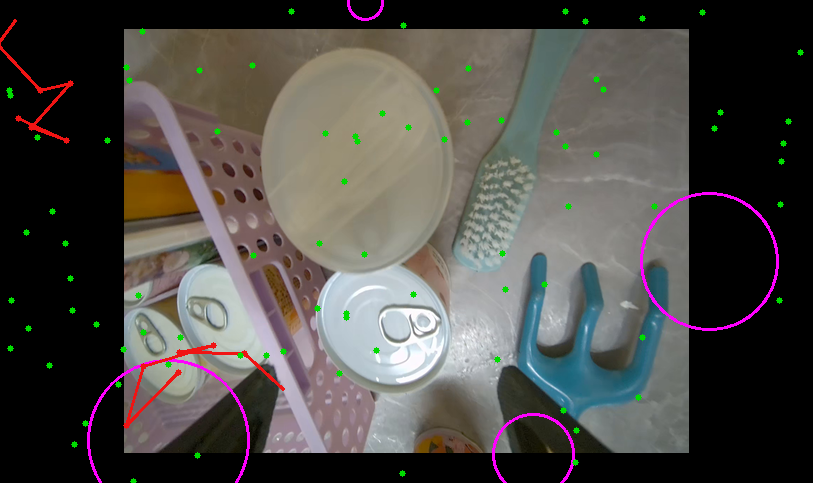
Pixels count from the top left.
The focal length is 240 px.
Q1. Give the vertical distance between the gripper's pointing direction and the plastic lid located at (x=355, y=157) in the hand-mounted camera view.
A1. Moving 74 millimetres up aligns it.

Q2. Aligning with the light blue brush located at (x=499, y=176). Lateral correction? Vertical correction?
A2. You'd go 69 millimetres right and 57 millimetres up.

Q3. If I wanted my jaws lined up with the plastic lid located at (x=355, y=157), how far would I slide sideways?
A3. 11 millimetres left.

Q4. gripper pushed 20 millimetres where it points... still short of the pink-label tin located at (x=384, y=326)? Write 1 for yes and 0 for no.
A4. 1

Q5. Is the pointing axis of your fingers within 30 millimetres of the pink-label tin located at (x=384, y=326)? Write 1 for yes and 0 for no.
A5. 1

